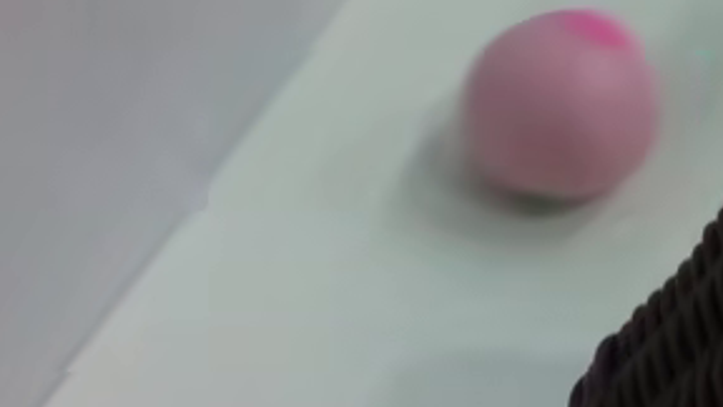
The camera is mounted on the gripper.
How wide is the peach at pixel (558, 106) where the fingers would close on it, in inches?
about 2.6 in

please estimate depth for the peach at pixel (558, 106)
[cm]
about 47.8 cm

